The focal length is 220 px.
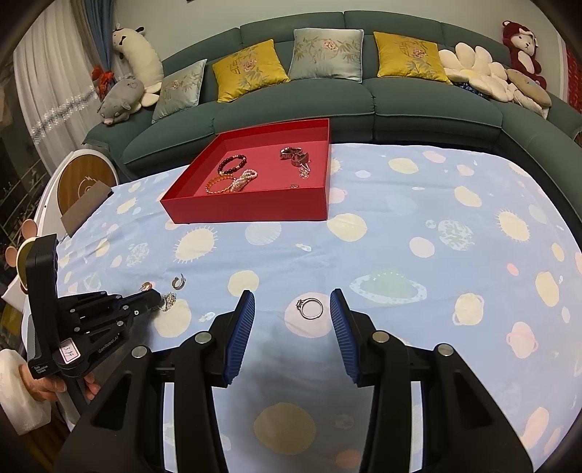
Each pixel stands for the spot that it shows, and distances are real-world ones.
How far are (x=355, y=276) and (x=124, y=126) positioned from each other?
5.249 ft

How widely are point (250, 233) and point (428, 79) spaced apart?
1240 mm

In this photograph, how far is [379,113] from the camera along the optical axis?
2.458ft

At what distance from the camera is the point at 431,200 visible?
0.258 metres

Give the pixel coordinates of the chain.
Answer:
(168, 301)

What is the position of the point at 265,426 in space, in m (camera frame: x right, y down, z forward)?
(-0.020, 0.149, 0.127)

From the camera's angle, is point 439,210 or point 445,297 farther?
point 439,210

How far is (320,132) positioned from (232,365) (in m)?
0.434

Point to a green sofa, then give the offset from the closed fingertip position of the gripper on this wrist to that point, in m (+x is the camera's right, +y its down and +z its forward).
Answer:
(327, 102), offset (0.147, -0.573, 0.648)

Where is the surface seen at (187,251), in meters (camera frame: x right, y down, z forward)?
(-0.139, 0.021, 0.277)

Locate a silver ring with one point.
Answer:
(310, 307)

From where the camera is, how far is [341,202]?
0.287m

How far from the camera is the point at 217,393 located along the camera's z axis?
151 mm

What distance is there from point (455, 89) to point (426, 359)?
124.2 centimetres

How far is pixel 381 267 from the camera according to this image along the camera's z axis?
210 millimetres

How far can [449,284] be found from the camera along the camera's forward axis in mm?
178

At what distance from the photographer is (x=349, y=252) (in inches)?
9.07

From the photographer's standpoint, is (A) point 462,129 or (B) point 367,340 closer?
(B) point 367,340

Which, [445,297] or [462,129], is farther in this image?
[462,129]

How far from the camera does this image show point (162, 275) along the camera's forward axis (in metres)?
0.256
